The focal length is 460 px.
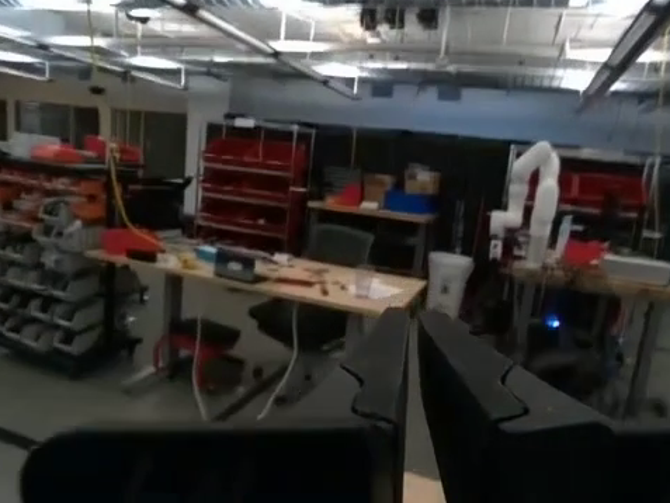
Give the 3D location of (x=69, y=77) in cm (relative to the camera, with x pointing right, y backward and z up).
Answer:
(-314.5, -564.9, 206.4)

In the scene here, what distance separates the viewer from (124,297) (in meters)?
3.280

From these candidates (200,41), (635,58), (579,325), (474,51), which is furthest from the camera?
(200,41)

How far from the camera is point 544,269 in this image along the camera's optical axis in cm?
223.6

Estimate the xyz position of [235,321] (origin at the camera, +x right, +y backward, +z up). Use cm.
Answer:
(-80.2, -376.6, -56.5)

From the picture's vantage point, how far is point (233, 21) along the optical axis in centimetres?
445.1

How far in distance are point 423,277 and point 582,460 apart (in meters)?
5.219

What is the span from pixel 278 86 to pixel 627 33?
3.912 meters

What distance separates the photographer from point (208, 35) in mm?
5120

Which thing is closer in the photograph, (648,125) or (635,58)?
(635,58)

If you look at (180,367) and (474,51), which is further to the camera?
(474,51)

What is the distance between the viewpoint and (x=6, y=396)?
8.717ft

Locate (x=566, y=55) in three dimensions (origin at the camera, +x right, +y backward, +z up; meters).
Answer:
(2.223, -4.185, 1.883)

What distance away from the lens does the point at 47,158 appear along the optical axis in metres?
2.905

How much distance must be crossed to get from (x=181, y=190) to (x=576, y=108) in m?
4.128

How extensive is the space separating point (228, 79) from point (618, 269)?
5023 millimetres

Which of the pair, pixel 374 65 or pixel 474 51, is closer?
pixel 474 51

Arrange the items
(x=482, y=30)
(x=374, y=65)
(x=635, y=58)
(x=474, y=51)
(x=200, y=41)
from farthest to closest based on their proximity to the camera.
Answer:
1. (x=200, y=41)
2. (x=374, y=65)
3. (x=474, y=51)
4. (x=482, y=30)
5. (x=635, y=58)

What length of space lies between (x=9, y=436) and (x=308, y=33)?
4.187m

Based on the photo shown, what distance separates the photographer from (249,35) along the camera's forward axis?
458.6cm

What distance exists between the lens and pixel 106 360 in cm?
314.9

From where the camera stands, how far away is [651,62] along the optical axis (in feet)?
13.220

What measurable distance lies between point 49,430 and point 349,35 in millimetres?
4169
